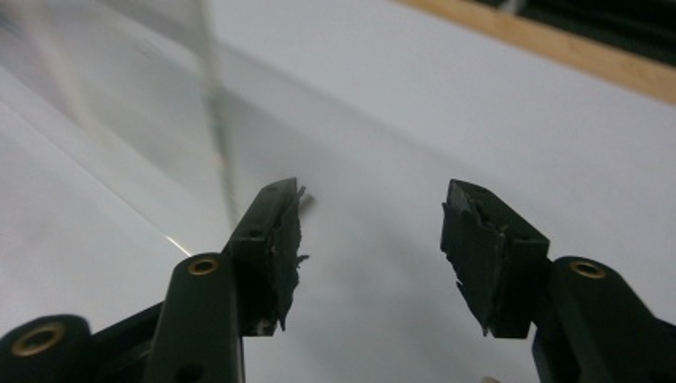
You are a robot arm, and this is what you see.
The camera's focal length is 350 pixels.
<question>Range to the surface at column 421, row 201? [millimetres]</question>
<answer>212</answer>
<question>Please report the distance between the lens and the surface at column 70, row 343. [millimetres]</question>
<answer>50</answer>
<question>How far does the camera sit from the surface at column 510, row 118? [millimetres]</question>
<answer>253</answer>
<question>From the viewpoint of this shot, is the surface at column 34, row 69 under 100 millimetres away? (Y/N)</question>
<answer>N</answer>
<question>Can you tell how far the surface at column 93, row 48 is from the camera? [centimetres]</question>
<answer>29.5</answer>
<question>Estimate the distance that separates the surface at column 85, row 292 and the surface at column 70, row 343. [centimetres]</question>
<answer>16.1</answer>
